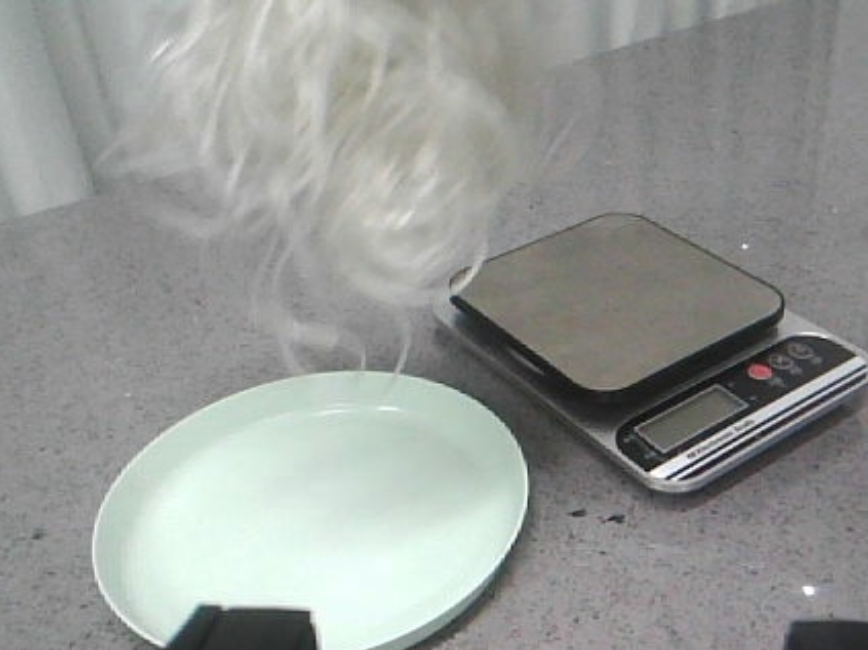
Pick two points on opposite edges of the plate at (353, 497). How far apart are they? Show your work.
Physical span ≈ 17.9 cm
Edge pixels: (116, 483), (509, 545)
Span in pixels = √((509 - 116)² + (545 - 483)²) = 398 px
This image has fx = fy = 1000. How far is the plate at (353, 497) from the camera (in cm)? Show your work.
Depth = focal length × physical span / span in pixels = 1000 × 17.9 / 398 = 45.0 cm
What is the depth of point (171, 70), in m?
0.329
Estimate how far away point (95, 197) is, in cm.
72.4
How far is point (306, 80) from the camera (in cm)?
31.7
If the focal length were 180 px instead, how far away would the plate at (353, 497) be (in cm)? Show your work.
Depth = focal length × physical span / span in pixels = 180 × 17.9 / 398 = 8.1 cm
